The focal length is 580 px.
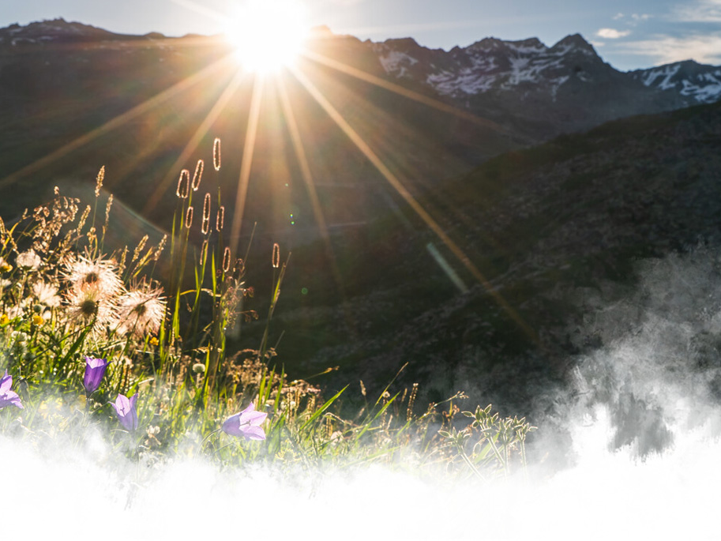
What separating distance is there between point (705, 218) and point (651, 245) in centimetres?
121

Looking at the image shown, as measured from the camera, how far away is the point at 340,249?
67.3ft

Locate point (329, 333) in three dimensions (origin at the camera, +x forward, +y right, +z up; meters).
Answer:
(15.55, -0.85, -1.69)

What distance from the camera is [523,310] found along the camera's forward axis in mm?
12509

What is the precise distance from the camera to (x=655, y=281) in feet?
37.5

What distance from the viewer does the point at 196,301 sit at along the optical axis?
2.63 metres

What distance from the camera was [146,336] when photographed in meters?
2.84

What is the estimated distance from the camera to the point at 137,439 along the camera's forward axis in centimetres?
201

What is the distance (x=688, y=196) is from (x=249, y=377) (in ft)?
42.2

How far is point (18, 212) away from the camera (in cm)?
4928

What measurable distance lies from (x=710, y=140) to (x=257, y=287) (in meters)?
13.4

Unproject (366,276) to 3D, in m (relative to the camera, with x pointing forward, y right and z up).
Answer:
(18.14, 0.16, -0.17)

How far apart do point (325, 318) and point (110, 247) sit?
26.4 feet

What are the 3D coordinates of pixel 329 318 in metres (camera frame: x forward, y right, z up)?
(16.32, -0.90, -1.36)

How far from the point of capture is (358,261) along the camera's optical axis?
19.2 metres

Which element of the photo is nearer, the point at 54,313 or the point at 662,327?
the point at 54,313

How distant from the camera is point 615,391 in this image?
6.24 m

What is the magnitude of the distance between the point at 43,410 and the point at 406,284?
14.7 metres

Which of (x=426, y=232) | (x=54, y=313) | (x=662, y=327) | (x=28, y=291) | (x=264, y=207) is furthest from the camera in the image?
(x=264, y=207)

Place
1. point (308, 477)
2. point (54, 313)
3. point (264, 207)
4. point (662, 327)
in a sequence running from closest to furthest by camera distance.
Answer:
point (308, 477) → point (54, 313) → point (662, 327) → point (264, 207)

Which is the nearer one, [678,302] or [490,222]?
[678,302]

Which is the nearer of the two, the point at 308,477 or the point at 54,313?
the point at 308,477

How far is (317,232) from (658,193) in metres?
24.8
